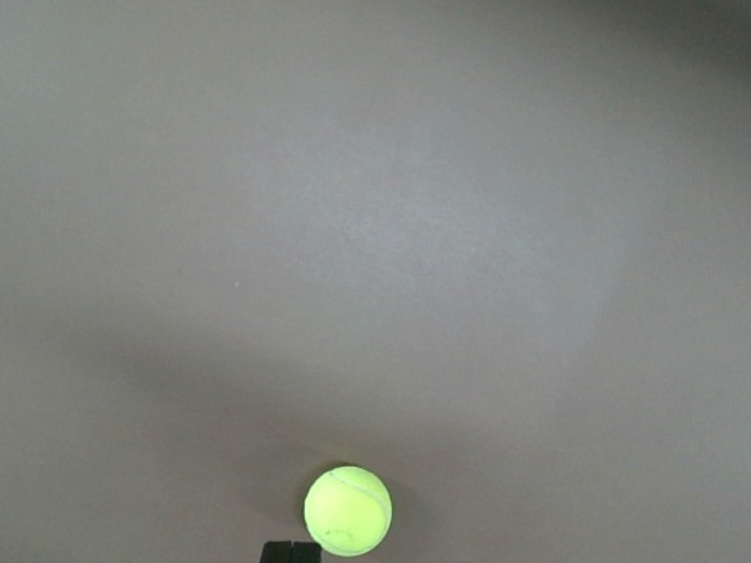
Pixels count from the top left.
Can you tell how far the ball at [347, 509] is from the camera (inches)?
17.3 in
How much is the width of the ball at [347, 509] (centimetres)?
6.6 cm
